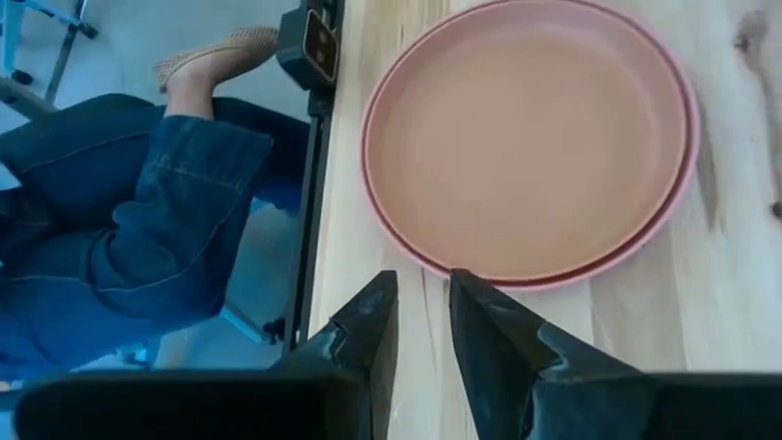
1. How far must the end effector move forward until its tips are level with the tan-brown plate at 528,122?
~18.1 centimetres.
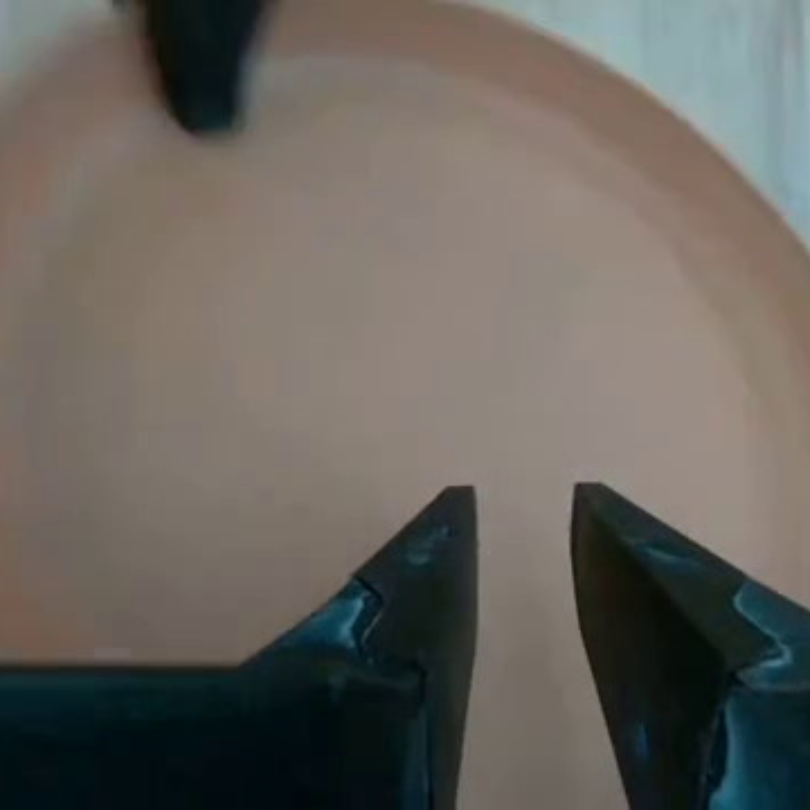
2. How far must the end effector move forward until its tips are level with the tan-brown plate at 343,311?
~14.5 centimetres.
